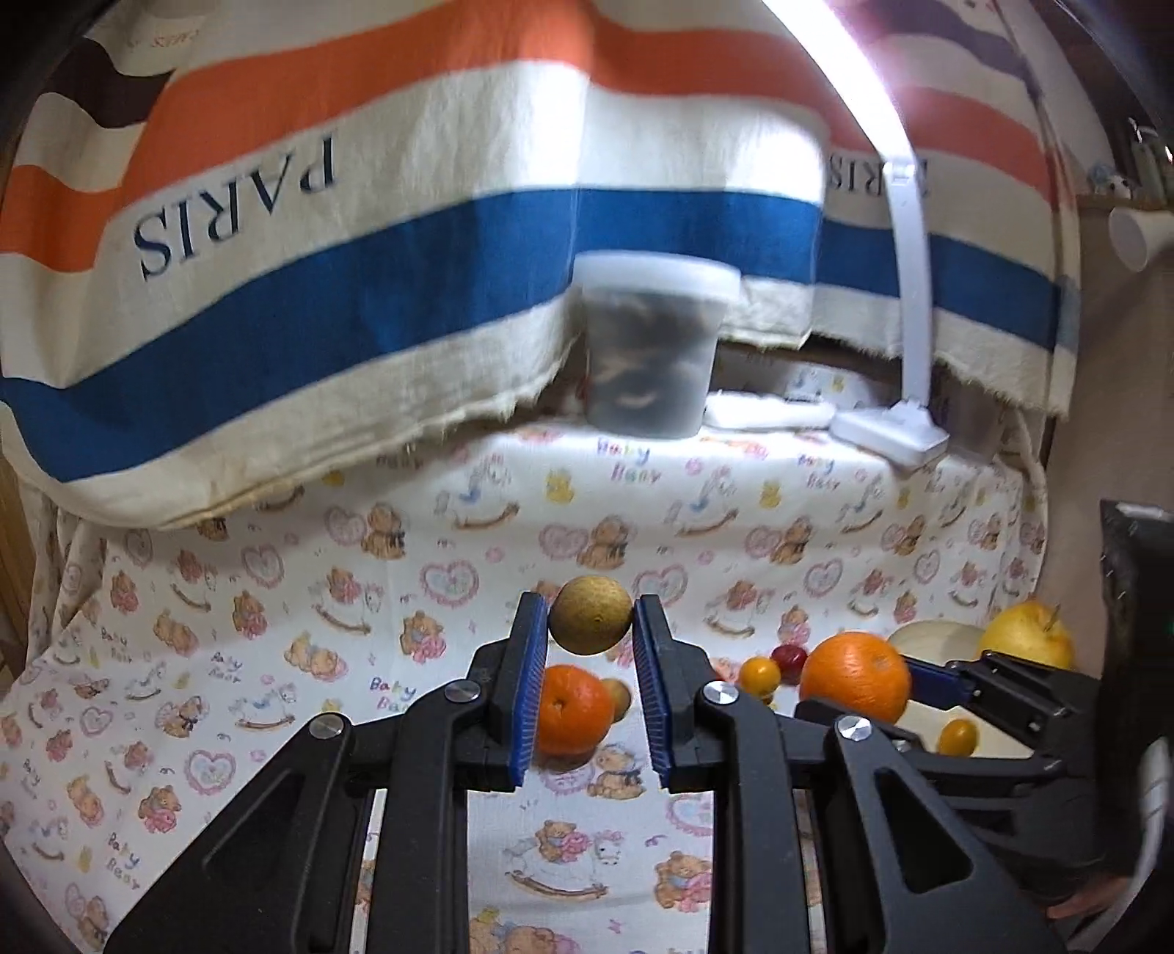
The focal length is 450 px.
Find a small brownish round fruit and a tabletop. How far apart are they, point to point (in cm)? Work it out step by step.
Small brownish round fruit: pixel (591, 615), depth ≈ 11.6 cm
Tabletop: pixel (294, 661), depth ≈ 23.8 cm
Difference in the image plane ≈ 21.0 cm
Depth difference = 23.8 − 11.6 = 12.2 cm
Total distance = √(difference in the image plane² + depth difference²) = √(21.0² + 12.2²) = 24.3 cm
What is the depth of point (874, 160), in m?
0.259
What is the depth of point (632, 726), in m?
0.234
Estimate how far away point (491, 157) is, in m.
0.169
